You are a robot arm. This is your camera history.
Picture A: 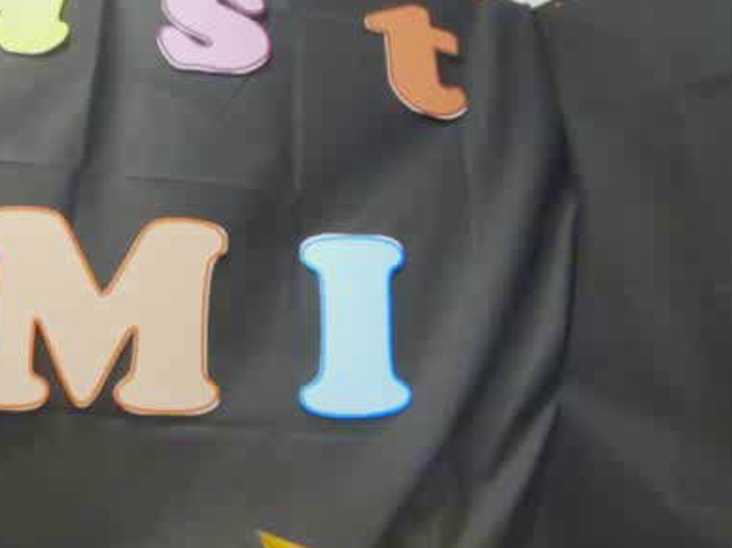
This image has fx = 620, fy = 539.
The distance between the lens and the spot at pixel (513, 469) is 39 inches.
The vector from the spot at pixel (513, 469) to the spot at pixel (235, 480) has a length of 18 inches.
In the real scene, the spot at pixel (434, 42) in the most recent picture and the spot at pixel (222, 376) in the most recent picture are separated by 34 inches, point to point.
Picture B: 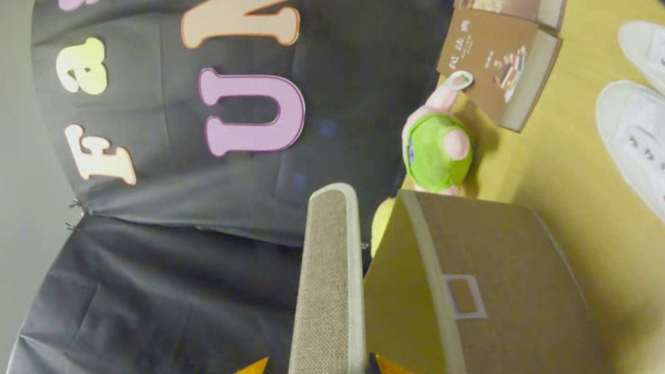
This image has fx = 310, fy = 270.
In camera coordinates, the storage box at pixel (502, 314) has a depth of 6 inches.
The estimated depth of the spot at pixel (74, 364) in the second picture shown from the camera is 22 inches.
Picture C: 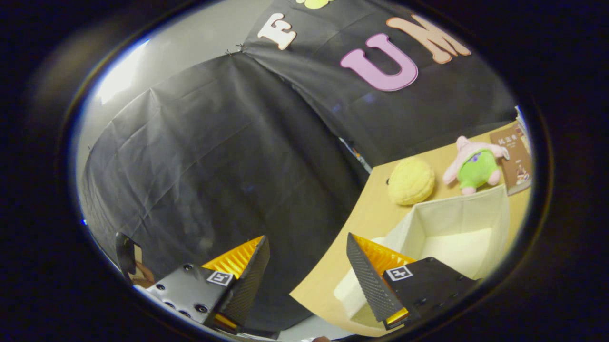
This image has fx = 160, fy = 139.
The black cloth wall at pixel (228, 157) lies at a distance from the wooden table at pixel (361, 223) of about 25 inches.
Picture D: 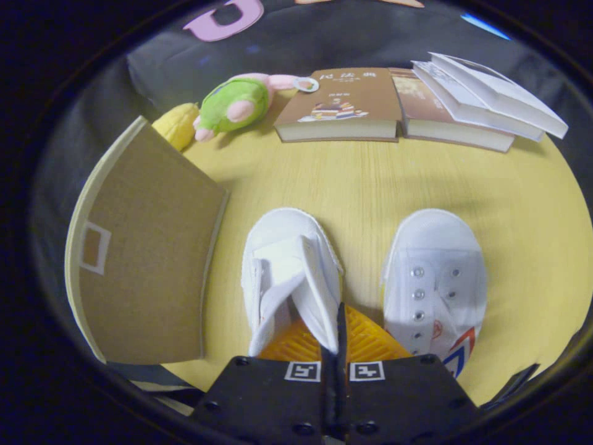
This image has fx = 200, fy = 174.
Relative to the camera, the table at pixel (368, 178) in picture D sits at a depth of 8 inches.
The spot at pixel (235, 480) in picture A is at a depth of 32 inches.
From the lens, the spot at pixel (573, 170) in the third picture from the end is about 10 inches away.
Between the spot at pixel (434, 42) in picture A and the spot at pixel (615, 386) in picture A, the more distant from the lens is the spot at pixel (434, 42) in picture A.
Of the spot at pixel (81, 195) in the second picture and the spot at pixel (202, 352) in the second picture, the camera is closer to the spot at pixel (202, 352) in the second picture.
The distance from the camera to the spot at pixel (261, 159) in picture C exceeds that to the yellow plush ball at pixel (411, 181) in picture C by 12 inches.
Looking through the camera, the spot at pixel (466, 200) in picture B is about 11 inches away.
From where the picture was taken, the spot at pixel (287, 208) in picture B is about 43 inches away.
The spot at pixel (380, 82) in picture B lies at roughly 30 inches from the camera.
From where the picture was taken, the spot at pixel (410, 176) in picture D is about 8 inches away.
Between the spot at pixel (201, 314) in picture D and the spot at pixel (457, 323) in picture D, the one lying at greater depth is the spot at pixel (201, 314) in picture D.
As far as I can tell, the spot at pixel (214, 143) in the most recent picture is 14 inches from the camera.
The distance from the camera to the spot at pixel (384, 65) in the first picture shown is 45 inches.
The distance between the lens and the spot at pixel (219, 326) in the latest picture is 8 inches.
